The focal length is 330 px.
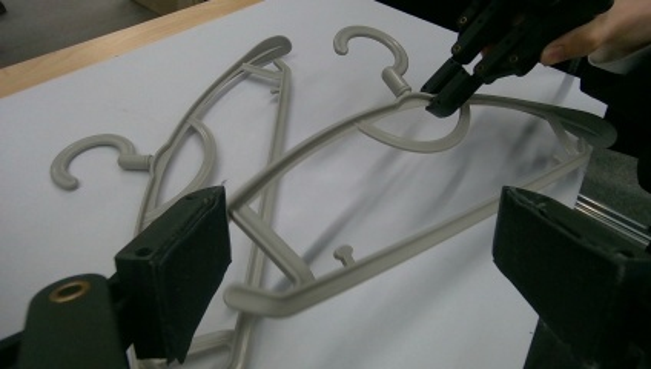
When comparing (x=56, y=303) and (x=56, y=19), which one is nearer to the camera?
(x=56, y=303)

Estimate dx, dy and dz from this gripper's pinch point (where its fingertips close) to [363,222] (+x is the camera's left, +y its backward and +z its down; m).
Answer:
(-0.021, -0.160, 0.025)

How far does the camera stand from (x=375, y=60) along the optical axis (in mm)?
443

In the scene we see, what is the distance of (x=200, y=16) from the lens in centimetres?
50.2

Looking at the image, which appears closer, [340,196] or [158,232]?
[158,232]

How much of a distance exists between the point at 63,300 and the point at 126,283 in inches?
0.40

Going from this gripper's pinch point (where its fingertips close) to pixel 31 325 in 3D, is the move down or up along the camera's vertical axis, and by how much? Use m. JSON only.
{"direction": "down", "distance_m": 0.016}

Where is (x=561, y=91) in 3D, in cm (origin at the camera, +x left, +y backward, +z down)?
(-30.9, -43.1, -12.1)

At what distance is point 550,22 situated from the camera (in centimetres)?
20.9

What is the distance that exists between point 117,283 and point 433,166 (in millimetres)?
299

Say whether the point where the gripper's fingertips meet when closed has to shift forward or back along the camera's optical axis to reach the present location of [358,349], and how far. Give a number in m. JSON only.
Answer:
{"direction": "forward", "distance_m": 0.096}

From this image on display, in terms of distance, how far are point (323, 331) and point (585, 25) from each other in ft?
0.833

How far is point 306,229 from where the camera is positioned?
262 mm

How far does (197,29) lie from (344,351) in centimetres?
43.6

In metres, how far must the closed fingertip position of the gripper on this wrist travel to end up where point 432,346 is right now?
0.153

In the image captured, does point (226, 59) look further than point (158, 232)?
Yes

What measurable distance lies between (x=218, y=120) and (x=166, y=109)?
5.6 centimetres

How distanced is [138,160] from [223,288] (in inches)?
5.43

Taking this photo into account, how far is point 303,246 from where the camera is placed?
0.253m

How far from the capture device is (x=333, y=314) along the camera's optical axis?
22.2 cm

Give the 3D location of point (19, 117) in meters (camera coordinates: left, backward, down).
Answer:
(0.287, -0.311, -0.062)

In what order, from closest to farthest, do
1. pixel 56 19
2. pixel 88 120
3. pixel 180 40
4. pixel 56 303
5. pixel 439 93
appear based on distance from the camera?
pixel 56 303 < pixel 439 93 < pixel 88 120 < pixel 180 40 < pixel 56 19

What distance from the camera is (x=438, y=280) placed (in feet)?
0.802

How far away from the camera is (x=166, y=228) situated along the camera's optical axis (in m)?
0.073

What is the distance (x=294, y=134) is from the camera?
33.3 centimetres

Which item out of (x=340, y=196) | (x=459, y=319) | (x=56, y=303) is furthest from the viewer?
(x=340, y=196)

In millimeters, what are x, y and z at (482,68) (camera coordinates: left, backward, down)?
(-114, -239, -83)
